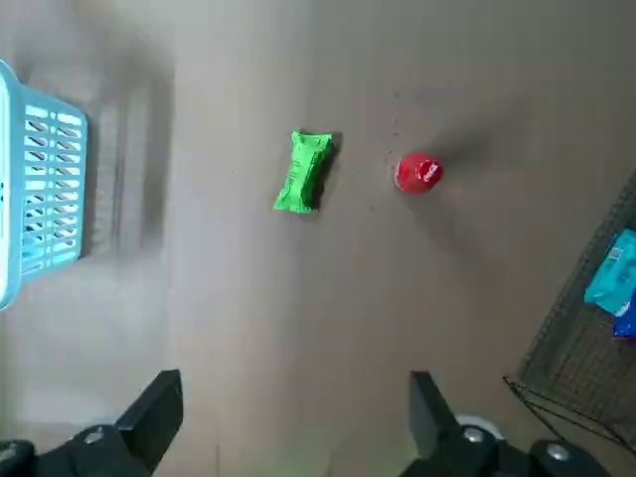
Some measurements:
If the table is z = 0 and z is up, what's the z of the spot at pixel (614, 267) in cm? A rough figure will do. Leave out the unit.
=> 3
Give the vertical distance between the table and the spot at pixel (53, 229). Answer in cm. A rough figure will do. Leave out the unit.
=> 8
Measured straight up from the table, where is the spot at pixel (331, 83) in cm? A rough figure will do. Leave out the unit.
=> 0
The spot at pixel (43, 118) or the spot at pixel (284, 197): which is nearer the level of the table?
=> spot at pixel (284, 197)
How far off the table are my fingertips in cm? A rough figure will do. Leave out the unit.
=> 46
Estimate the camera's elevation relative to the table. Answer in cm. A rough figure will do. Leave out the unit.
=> 60
